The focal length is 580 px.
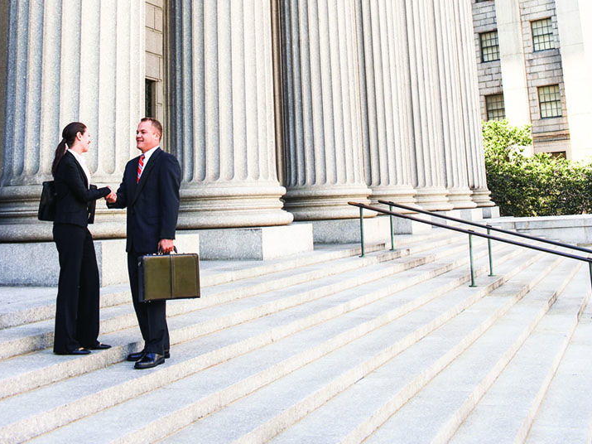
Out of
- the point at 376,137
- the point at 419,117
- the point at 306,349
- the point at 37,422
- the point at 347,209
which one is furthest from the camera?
the point at 419,117

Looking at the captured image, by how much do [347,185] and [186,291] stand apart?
9552mm

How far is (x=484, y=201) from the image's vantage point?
2582cm

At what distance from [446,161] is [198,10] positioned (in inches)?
543

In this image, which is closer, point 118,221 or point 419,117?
point 118,221

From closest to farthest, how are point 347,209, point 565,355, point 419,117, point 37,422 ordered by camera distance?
point 37,422 < point 565,355 < point 347,209 < point 419,117

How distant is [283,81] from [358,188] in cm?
321

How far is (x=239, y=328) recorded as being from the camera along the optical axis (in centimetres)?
629

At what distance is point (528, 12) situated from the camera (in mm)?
42273

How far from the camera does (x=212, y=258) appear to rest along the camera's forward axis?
10.5m

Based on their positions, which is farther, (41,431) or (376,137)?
(376,137)

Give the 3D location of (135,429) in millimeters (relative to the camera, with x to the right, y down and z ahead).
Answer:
(-996, 1287, 3591)

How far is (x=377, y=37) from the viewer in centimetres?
1714

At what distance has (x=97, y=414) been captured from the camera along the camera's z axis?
12.9 ft

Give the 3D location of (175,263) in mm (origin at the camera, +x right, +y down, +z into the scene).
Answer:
(-966, 328, 4628)

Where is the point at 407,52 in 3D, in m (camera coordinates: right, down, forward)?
(3.83, -5.81, 19.89)

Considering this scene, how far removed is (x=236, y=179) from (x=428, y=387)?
6.18 m

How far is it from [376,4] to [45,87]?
1207cm

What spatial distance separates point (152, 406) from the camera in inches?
160

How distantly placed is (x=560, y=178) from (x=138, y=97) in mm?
29500

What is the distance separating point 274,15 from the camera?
15.4 m

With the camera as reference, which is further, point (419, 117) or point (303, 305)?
point (419, 117)

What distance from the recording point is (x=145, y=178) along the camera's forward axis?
4982 mm
